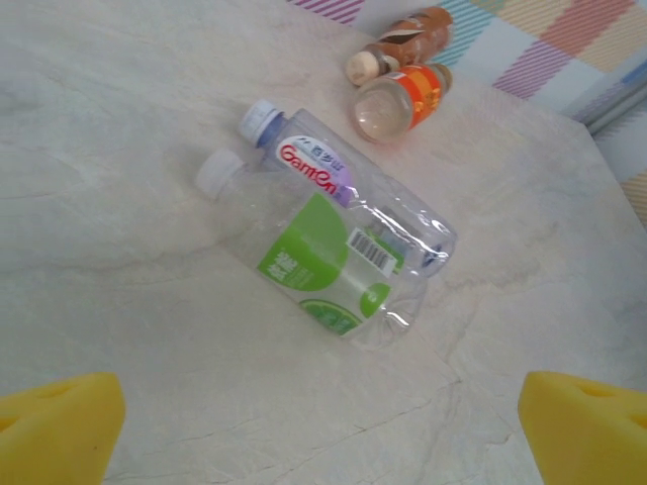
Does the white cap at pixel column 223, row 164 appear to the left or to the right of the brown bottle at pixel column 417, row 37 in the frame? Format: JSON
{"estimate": "left"}

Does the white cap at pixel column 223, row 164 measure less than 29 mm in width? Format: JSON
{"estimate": true}

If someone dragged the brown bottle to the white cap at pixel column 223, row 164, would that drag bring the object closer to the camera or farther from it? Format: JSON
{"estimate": "closer"}

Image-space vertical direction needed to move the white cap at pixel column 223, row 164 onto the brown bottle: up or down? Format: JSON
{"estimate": "up"}

